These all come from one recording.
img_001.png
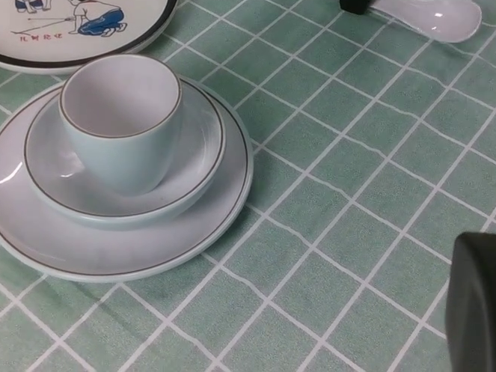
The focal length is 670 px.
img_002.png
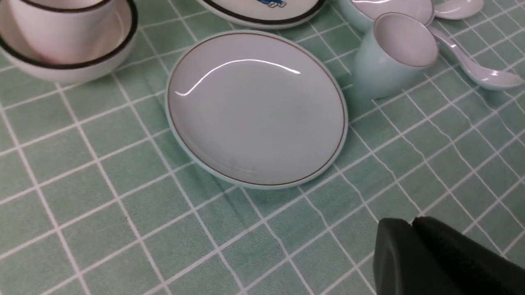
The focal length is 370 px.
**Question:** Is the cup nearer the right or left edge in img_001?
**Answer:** left

